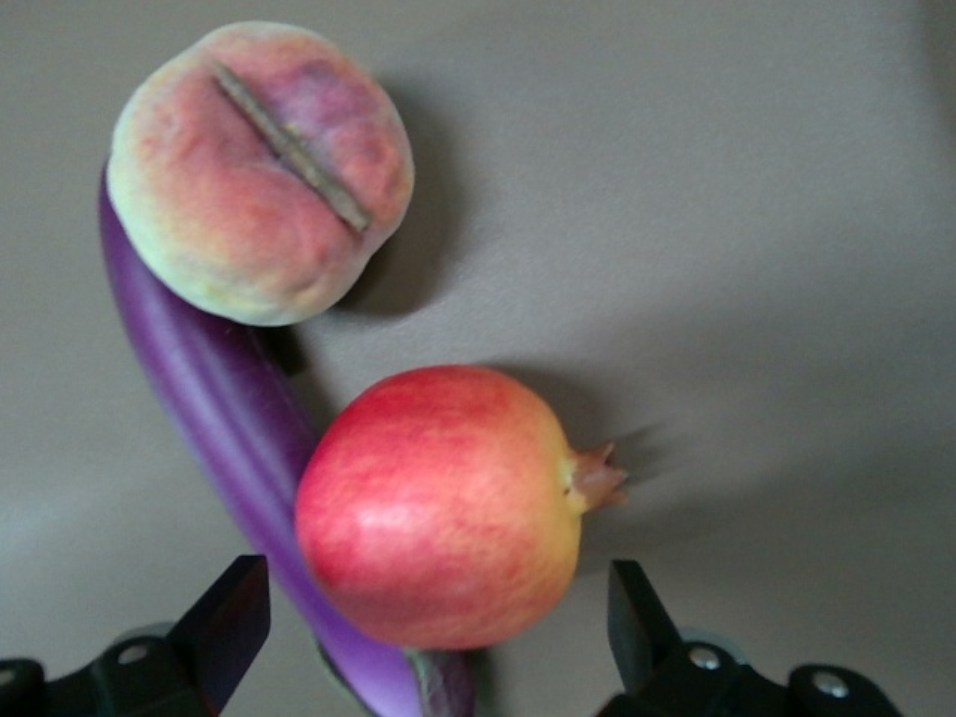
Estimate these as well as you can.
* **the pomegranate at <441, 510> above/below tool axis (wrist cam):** up: 30 mm
